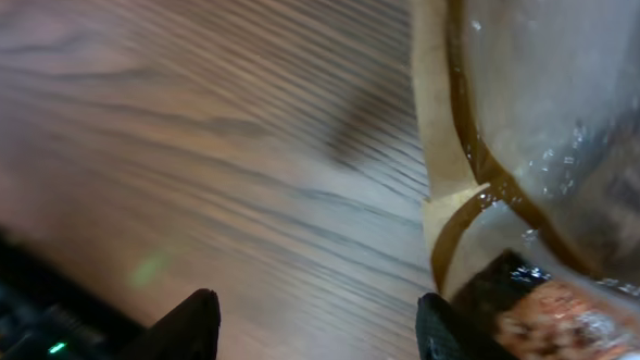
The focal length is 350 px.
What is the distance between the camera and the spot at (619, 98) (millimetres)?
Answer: Somewhere near 77 mm.
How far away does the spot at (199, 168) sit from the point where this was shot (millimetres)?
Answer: Roughly 146 mm from the viewpoint.
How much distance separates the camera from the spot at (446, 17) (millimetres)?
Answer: Around 83 mm.
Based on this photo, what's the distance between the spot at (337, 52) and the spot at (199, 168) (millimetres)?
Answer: Just about 79 mm.
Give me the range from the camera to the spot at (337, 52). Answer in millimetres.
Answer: Somewhere near 98 mm.
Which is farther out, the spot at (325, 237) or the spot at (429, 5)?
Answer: I'd go with the spot at (325, 237).
